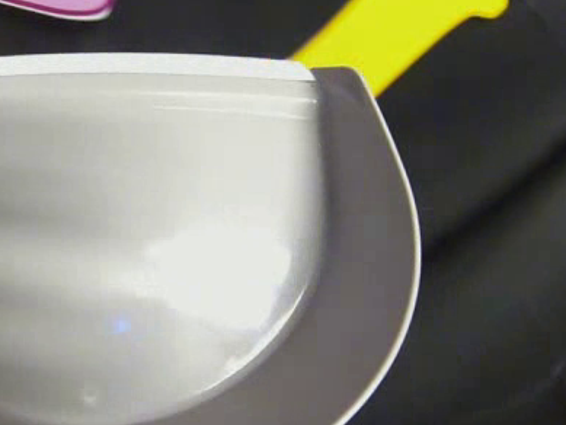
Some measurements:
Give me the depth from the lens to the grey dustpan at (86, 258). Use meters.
around 0.134 m

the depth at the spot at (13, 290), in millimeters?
around 122 mm

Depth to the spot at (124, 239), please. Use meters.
around 0.140 m

